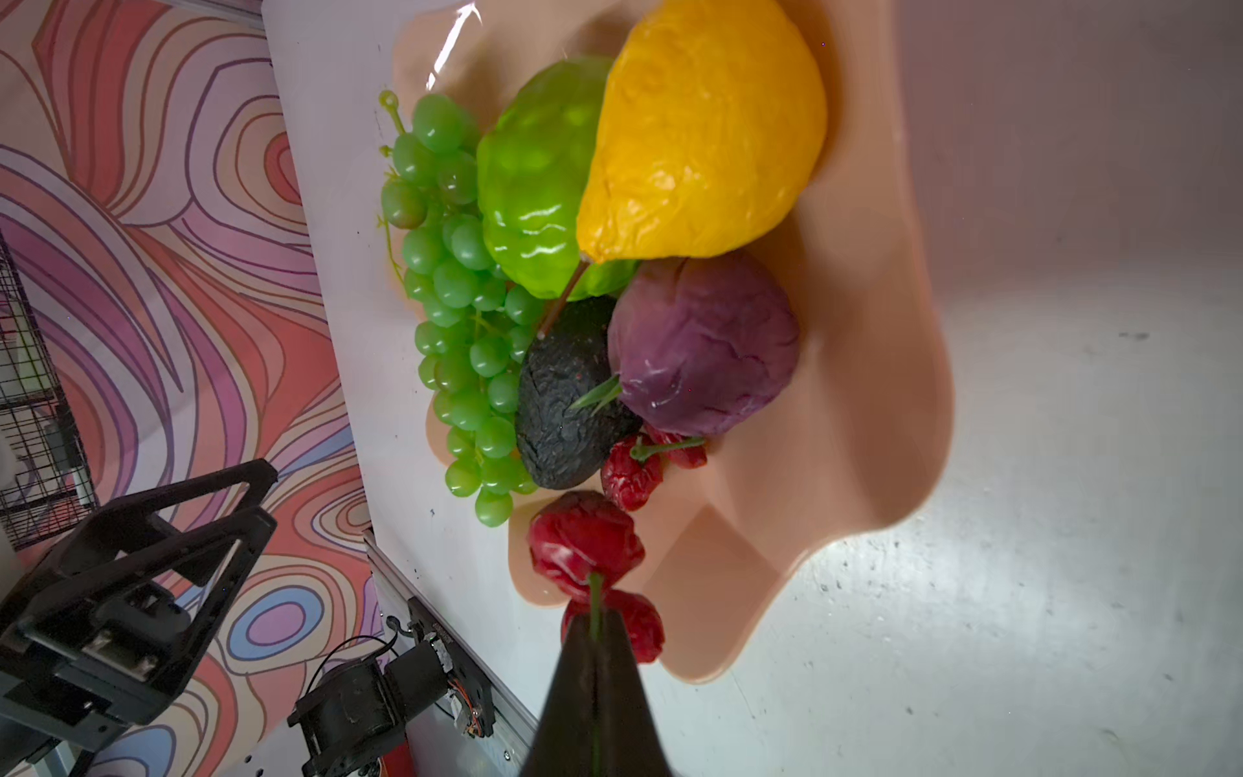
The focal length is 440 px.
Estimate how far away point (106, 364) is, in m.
0.523
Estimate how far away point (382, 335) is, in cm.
46.9
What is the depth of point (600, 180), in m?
0.101
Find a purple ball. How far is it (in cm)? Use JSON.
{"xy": [705, 325], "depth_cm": 11.4}
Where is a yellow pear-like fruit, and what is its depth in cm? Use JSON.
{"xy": [714, 114], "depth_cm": 8.4}
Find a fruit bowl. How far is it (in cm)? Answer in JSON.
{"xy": [826, 467], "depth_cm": 11.1}
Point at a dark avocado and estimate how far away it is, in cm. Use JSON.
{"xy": [567, 438], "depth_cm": 17.8}
